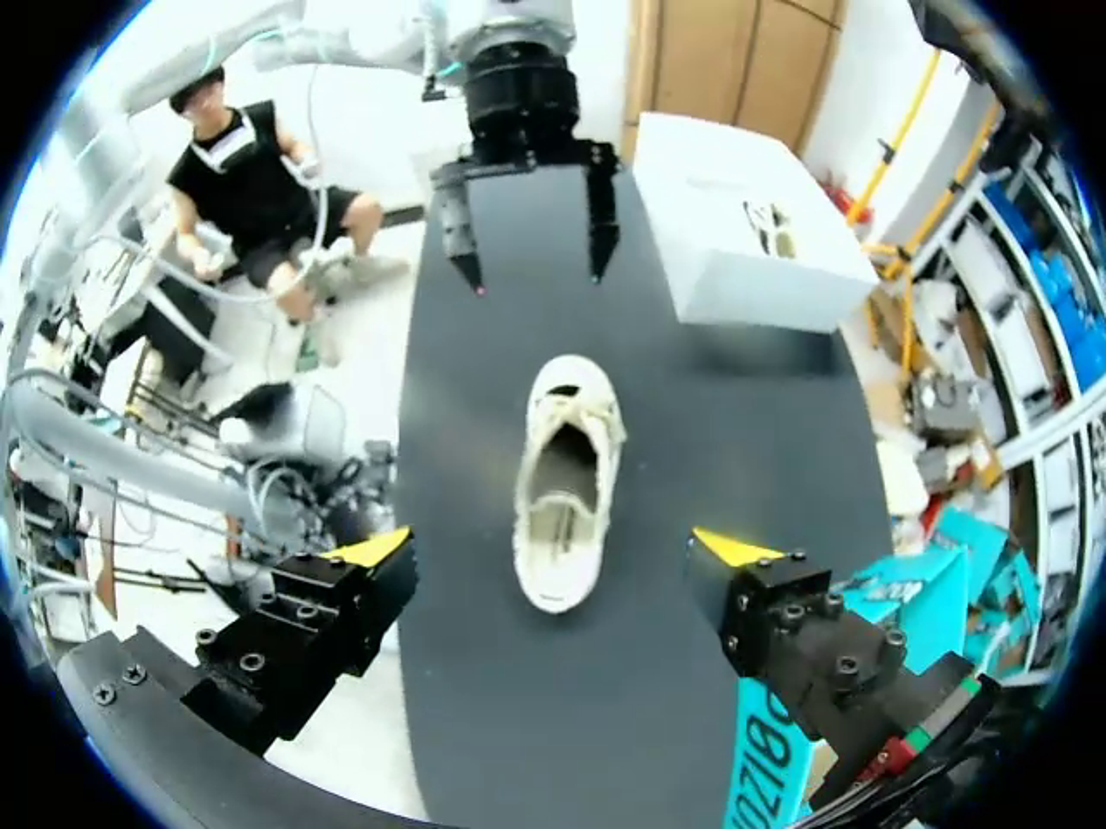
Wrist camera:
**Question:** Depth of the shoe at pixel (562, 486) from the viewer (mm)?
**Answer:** 318mm.

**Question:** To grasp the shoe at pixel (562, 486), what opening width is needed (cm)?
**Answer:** 8.1cm.

